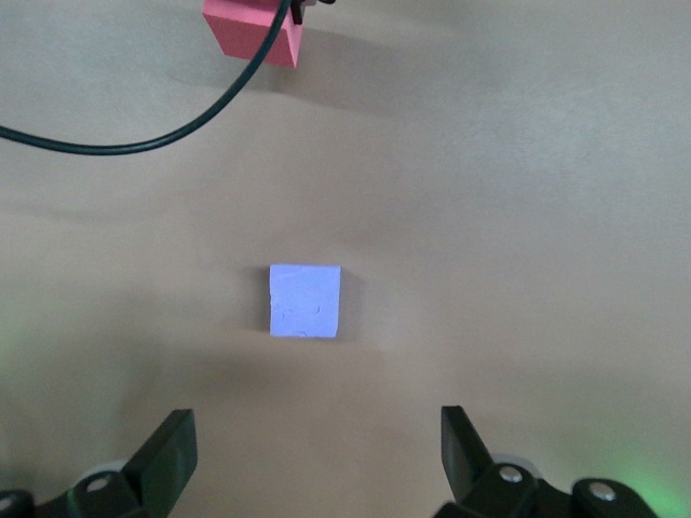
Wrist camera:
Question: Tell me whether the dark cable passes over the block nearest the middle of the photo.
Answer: No, the cable doesn't pass over that block.

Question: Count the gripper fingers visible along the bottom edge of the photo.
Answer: There are two gripper fingers.

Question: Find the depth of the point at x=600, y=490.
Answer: The depth is 10 cm.

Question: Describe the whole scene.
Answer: A bluish-purple block sits alone near the middle of a plain greyish-beige surface, with a pink block partly cut off at the top. A dark cable curves across the upper left, and two black gripper fingers reach in from the bottom corners. A faint green glow shows at the lower right.

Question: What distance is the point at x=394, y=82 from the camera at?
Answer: Around 39 cm.

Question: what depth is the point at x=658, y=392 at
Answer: It's 42 cm away.

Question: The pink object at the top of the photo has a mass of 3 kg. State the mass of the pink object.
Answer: 3 kg

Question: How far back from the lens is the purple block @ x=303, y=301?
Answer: Roughly 36 cm.

